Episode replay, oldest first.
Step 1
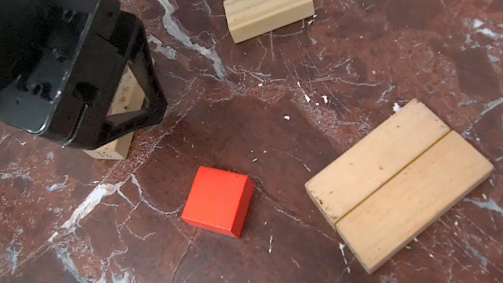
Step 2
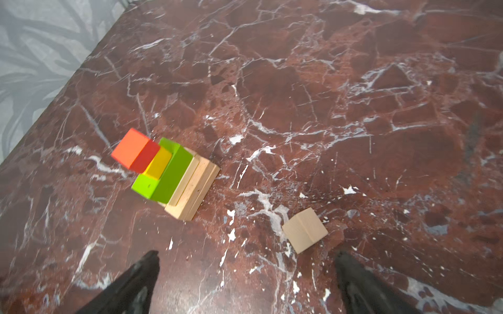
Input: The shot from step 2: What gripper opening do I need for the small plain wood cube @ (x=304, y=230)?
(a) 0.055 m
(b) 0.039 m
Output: b
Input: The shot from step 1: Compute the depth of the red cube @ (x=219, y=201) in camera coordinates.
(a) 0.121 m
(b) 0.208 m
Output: b
